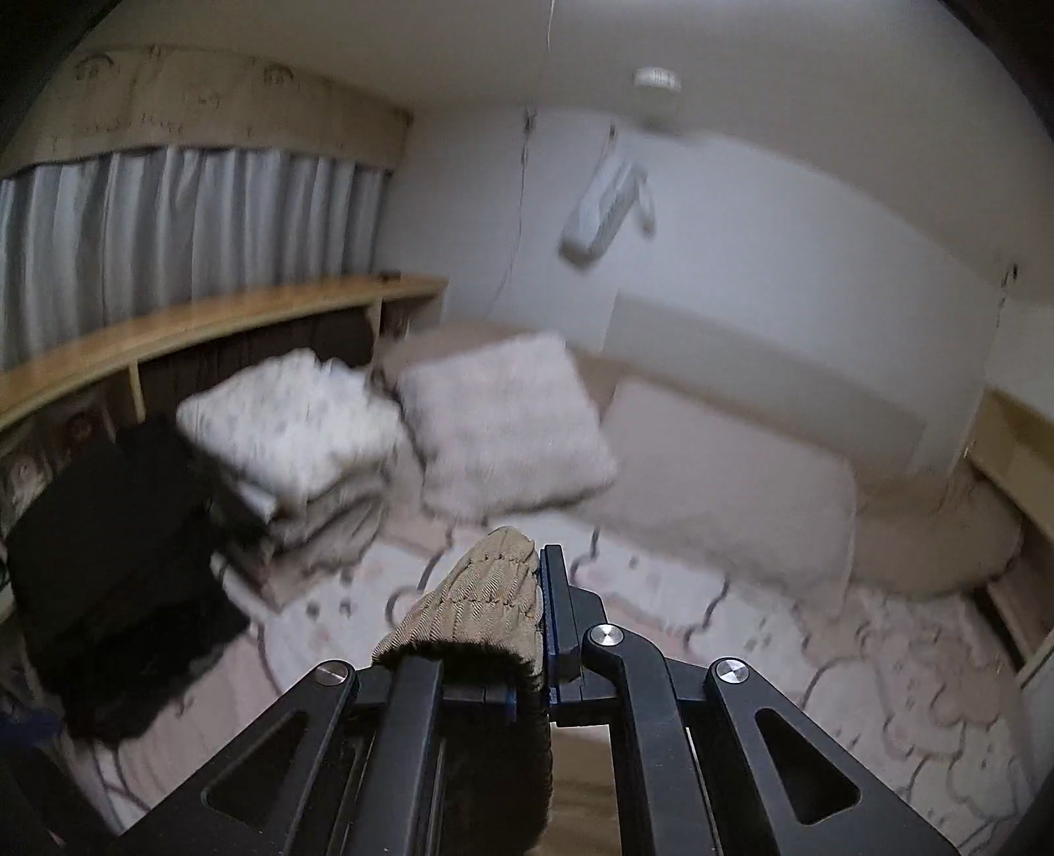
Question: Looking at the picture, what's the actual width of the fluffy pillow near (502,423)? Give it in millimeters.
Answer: 349 mm

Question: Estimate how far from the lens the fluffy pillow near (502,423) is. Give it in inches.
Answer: 28.6 in

